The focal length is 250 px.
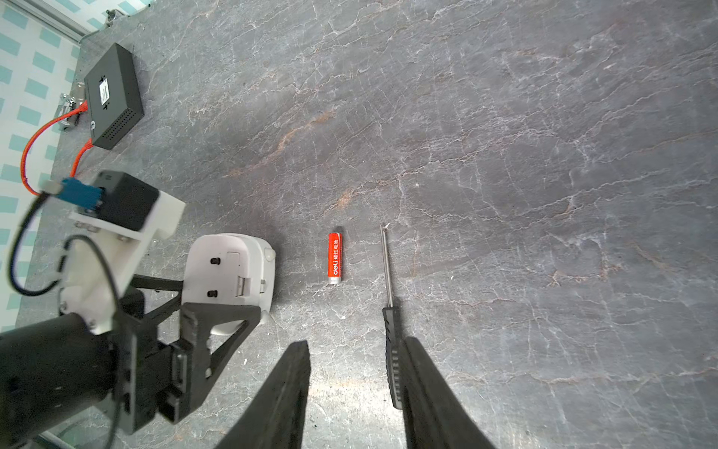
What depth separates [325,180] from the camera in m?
0.283

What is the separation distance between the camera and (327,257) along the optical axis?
0.877 ft

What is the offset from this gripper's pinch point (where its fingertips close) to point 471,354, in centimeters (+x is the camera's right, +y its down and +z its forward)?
(9.7, 5.5, 11.2)

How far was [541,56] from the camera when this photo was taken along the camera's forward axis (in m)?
0.224

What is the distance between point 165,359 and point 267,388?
0.503ft

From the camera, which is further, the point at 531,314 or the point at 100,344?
the point at 531,314

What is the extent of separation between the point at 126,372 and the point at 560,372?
30.0 centimetres

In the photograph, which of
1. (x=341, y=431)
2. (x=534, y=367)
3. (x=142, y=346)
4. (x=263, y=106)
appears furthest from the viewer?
(x=263, y=106)

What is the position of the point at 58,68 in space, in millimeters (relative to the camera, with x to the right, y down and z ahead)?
(-681, -319, 577)

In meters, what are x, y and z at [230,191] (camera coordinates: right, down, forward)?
(-0.164, -0.032, 0.333)

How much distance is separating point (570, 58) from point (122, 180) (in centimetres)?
36.4

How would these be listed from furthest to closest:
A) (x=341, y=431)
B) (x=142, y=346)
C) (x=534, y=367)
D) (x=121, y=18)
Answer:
(x=121, y=18) > (x=341, y=431) > (x=534, y=367) > (x=142, y=346)

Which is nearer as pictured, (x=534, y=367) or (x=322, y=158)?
(x=534, y=367)

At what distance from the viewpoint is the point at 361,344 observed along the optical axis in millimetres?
240

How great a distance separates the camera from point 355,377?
23.7 cm

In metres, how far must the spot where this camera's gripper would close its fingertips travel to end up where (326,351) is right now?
0.175

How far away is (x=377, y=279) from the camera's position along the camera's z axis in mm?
244

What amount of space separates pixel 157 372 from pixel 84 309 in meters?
0.059

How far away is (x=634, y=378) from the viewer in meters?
0.171

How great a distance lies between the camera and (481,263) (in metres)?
0.215

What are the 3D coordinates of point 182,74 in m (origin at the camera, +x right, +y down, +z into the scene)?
(-0.283, -0.220, 0.414)

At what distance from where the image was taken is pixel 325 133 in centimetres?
29.4

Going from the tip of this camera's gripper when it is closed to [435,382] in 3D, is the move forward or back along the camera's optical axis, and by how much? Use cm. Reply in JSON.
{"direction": "back", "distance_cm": 2.4}

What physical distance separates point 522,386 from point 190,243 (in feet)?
1.294

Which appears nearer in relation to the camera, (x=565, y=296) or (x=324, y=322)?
(x=565, y=296)

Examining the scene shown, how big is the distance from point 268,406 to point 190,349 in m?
0.147

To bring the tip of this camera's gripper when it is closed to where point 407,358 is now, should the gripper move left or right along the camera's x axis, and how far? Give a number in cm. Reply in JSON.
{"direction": "right", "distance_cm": 1.8}
